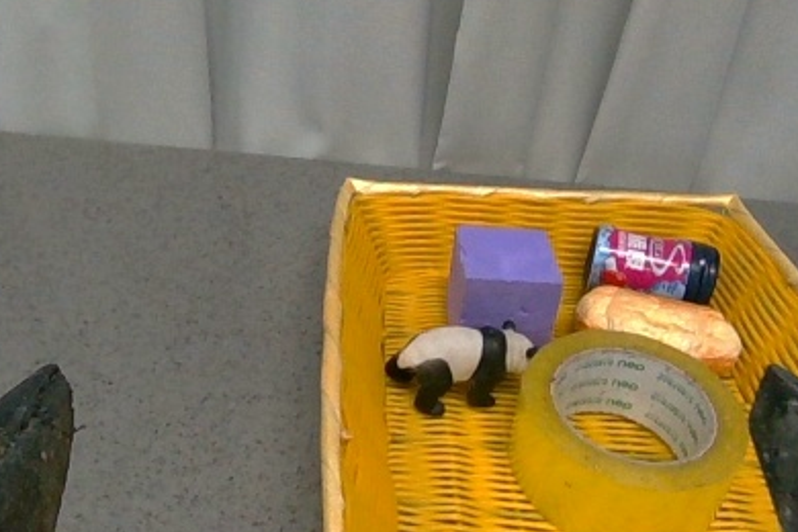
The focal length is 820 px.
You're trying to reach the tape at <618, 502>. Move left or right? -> Right
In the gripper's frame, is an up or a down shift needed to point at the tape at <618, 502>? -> Down
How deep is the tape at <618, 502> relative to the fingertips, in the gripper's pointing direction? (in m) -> 0.188 metres
